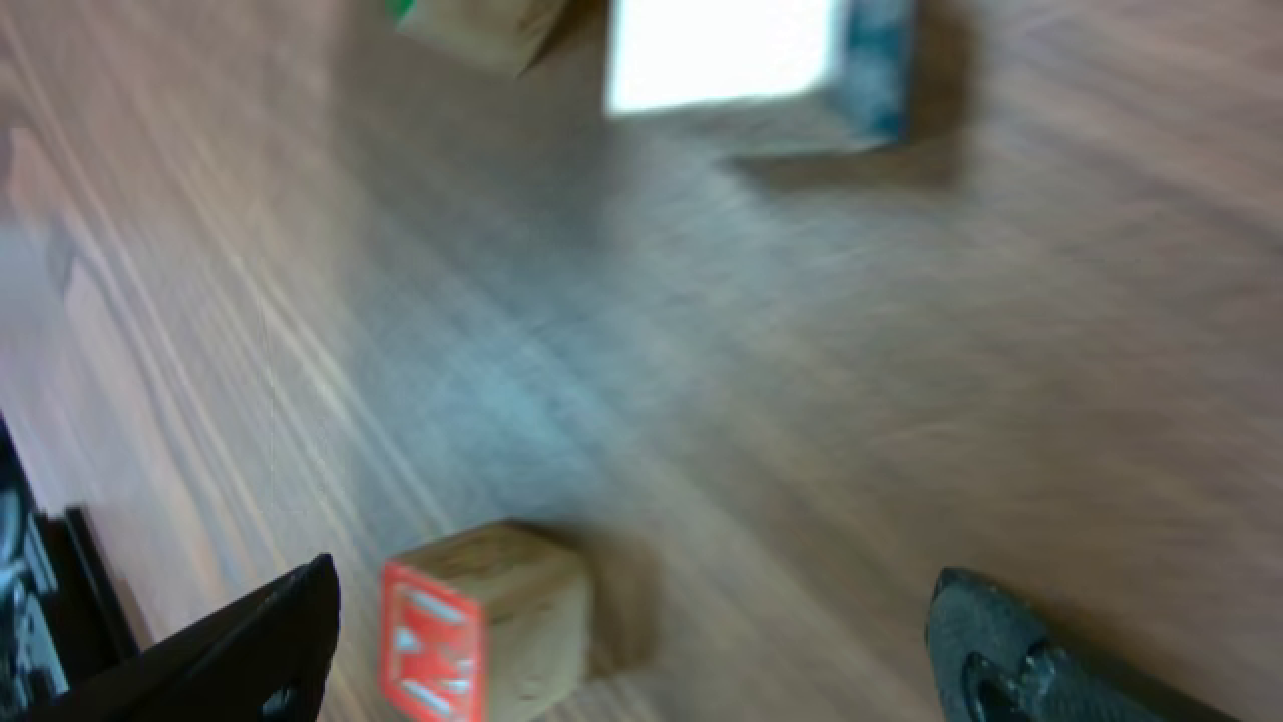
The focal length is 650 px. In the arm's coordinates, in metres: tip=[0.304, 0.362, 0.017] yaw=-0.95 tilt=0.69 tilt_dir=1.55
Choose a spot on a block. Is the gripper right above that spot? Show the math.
Block: at (488, 592)
Going straight down, the gripper lands at: (713, 550)
Offset right in the picture ~ -0.034 m
Offset up in the picture ~ -0.008 m
Picture right, in the arm's axes = (cos(yaw), sin(yaw)) = (cos(-0.95), sin(-0.95)) = (0.582, -0.813)
Picture up, in the arm's axes = (-sin(yaw), cos(yaw)) = (0.813, 0.582)
Move = offset right * picture right + offset up * picture up = -0.034 * (0.582, -0.813) + (-0.008) * (0.813, 0.582) = (-0.026, 0.023) m
New position = tip + move = (0.304, 0.362) + (-0.026, 0.023) = (0.278, 0.385) m
Distance to move = sqrt((-0.026)**2 + 0.023**2) = 0.035 m
Lined up (within 0.02 m)? 0.035 >= 0.02, so no
